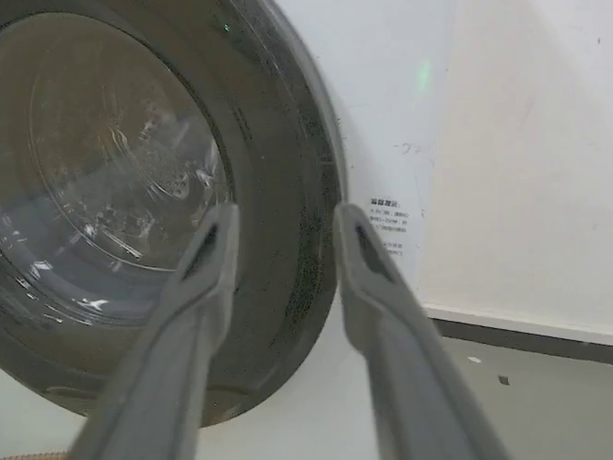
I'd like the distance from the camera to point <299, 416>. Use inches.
Roughly 18.4 in.
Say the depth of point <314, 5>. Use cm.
Its depth is about 30.5 cm.
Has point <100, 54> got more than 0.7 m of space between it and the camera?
No.
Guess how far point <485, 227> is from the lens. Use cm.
Depth: 88.3 cm.
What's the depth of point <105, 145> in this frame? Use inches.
Its depth is about 17.1 in.
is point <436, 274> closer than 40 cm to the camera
No.
